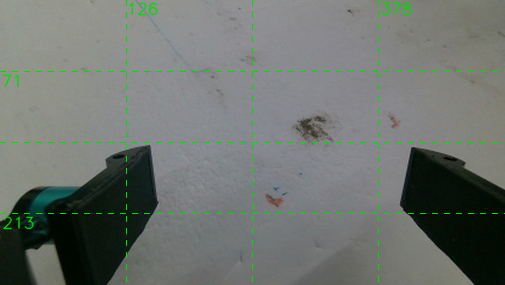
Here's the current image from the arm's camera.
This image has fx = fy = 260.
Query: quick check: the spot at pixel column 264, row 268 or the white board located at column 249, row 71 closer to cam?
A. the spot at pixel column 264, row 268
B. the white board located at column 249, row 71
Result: A
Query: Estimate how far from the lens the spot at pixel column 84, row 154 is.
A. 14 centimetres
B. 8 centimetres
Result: A
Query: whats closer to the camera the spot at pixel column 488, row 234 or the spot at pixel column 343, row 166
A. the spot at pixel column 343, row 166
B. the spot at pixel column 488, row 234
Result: B
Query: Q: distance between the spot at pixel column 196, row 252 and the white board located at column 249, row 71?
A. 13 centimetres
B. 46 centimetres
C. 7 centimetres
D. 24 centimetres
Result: A
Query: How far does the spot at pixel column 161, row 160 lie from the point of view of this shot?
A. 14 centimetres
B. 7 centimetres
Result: A
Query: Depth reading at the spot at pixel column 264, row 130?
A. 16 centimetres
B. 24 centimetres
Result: A
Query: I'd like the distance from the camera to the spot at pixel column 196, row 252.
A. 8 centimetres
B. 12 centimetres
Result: B
